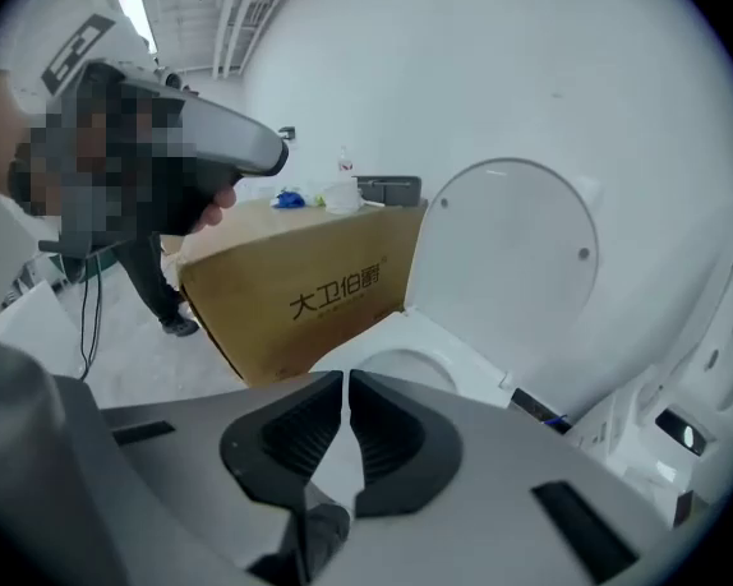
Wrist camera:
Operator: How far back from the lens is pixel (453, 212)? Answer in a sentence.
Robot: The camera is 36.9 cm from pixel (453, 212).
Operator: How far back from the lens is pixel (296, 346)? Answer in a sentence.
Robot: The camera is 61.5 cm from pixel (296, 346).
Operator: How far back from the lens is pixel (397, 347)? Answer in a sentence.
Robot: The camera is 44.5 cm from pixel (397, 347).
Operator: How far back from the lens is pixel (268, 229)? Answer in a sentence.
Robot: The camera is 42.7 cm from pixel (268, 229).
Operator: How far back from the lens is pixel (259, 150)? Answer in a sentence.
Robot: The camera is 7.6 cm from pixel (259, 150).
